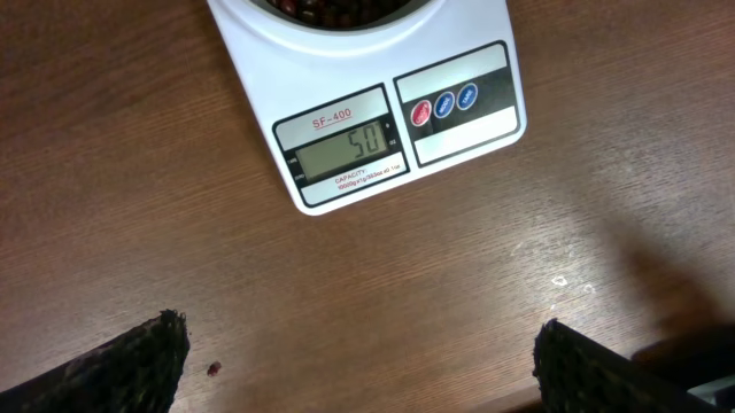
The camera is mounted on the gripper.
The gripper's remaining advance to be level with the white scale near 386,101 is 14.9 centimeters.
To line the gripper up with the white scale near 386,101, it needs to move 1.1 centimeters right.
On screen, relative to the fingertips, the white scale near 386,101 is higher.
